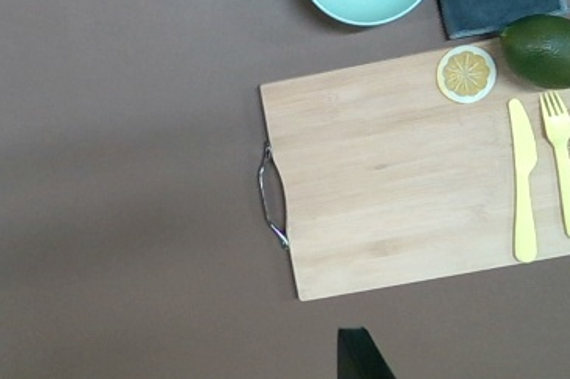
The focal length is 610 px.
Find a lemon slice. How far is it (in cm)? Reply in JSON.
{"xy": [467, 70], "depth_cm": 60.2}
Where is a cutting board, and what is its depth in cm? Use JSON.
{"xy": [397, 172], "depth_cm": 62.1}
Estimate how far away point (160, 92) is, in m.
0.627
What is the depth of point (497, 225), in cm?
62.5
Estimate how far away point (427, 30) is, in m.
0.609
